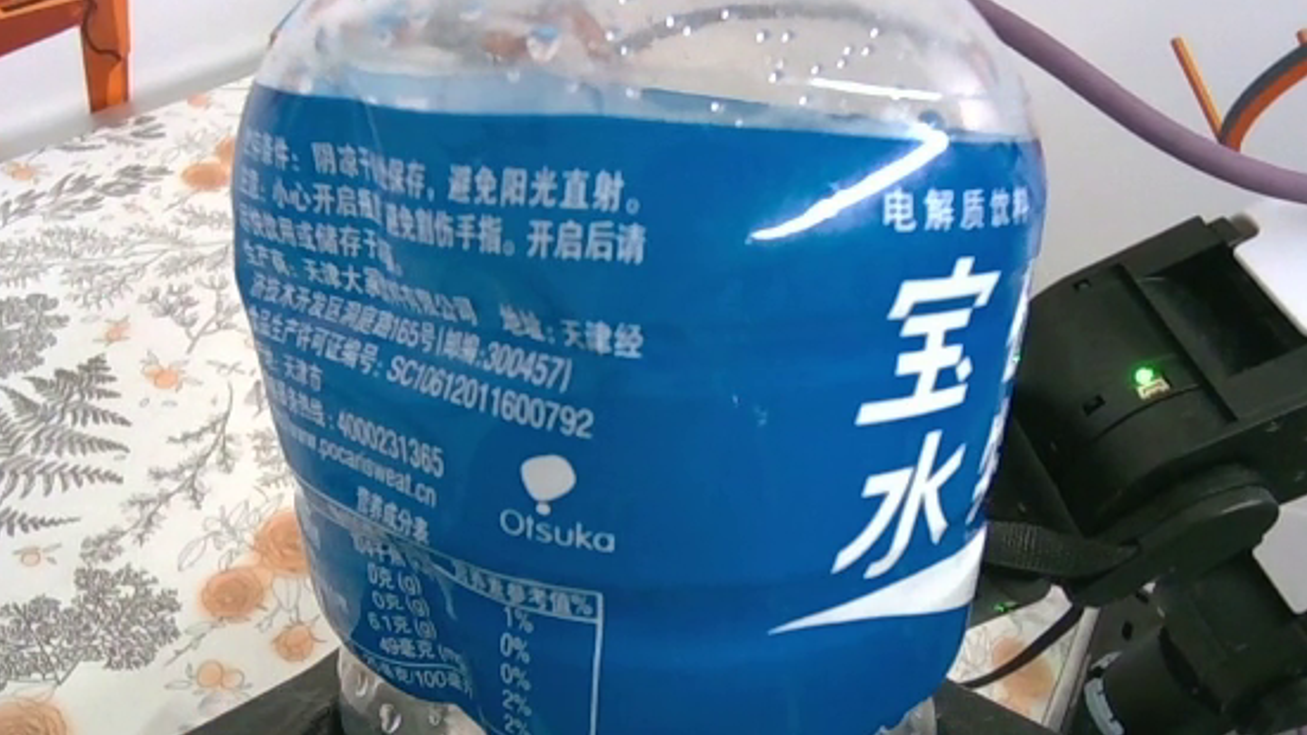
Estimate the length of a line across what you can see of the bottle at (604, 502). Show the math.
True size ~ 5.4 cm
Opposite edges: (297, 502), (983, 502)
Size in pixels = 983 - 297 = 686 px
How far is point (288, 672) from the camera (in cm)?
42.4
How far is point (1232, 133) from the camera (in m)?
0.61
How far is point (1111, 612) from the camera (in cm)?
57.7
